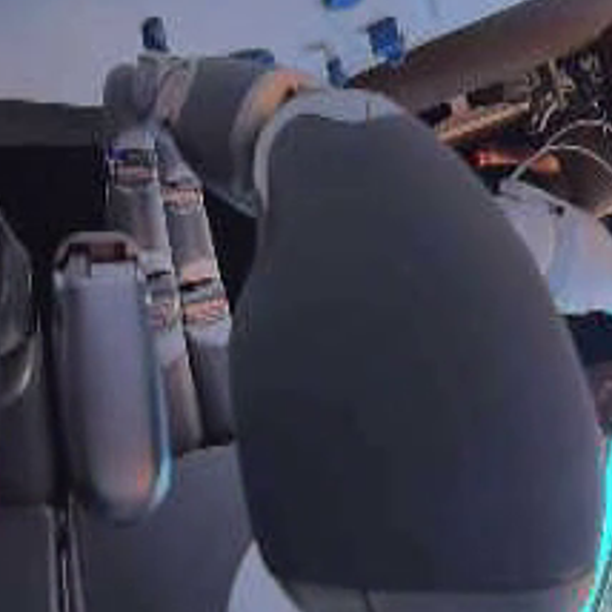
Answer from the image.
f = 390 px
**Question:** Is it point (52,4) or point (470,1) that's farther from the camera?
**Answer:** Point (470,1)

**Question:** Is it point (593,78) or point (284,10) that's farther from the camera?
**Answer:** Point (593,78)

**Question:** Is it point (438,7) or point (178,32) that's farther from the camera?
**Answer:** Point (438,7)

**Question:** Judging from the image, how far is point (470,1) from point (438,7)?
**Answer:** 1.2 inches

